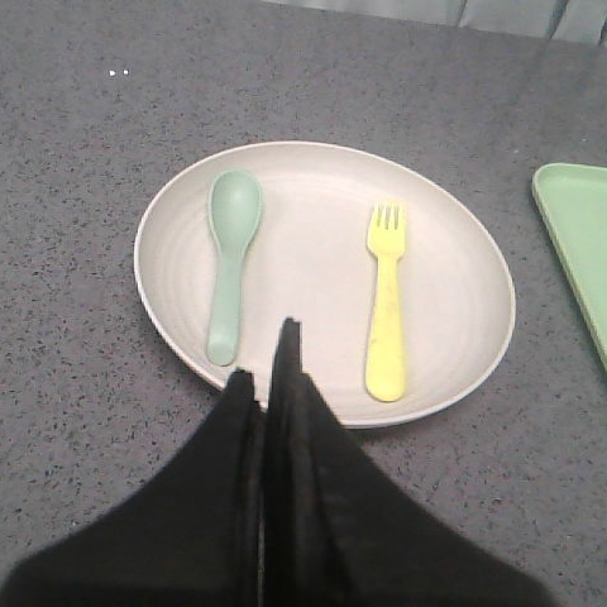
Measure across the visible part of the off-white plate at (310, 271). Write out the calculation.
Physical size ~ 22.1 cm
Edges: (138, 229), (511, 331)
Size in the image = sqrt((511 - 138)**2 + (331 - 229)**2) = 387 px
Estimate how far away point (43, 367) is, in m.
0.329
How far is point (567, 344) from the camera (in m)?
0.387
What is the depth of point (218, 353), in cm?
33.6
